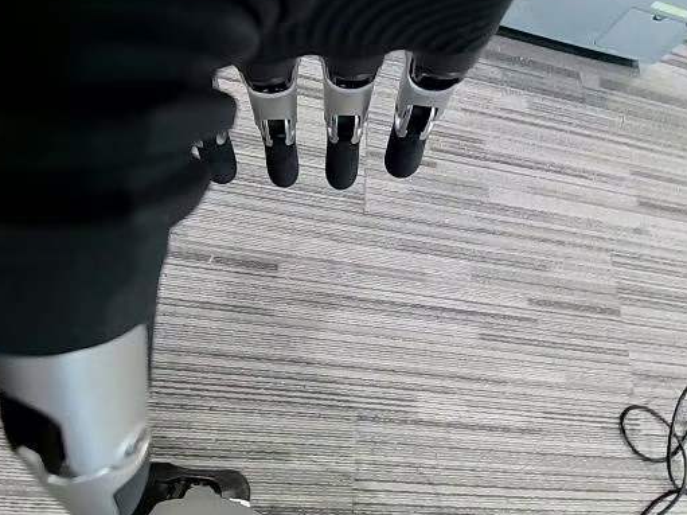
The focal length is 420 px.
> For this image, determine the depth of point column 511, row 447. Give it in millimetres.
~612 millimetres
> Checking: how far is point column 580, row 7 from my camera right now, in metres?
~0.856 metres
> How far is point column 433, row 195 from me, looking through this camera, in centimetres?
~73.6 centimetres
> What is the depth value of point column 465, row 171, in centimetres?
~77.4 centimetres
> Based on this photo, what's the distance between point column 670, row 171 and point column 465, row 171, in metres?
~0.454 metres
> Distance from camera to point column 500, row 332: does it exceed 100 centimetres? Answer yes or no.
no
